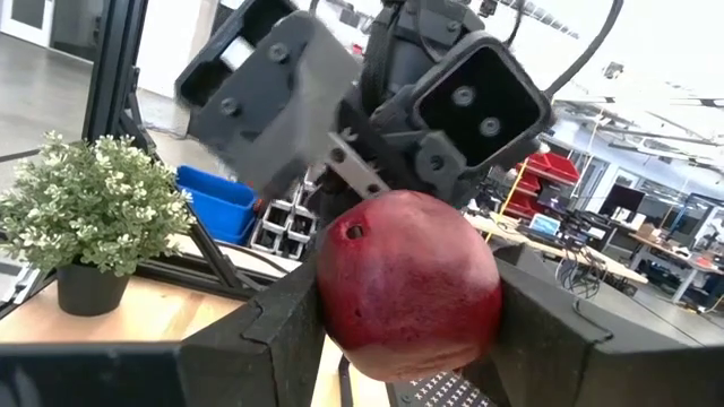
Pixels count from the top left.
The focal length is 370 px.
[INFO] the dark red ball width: 4.1 cm
